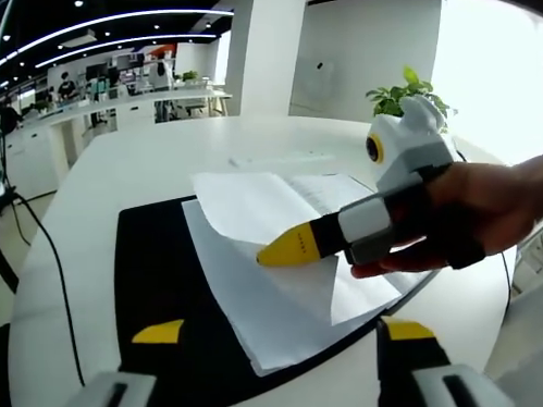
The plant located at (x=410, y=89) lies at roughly 723 mm from the camera.
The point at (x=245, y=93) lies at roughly 2630 mm from the camera.
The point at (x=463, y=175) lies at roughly 124 mm from the camera.
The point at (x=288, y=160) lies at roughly 578 mm from the camera.
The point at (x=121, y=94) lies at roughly 2319 mm from the camera.
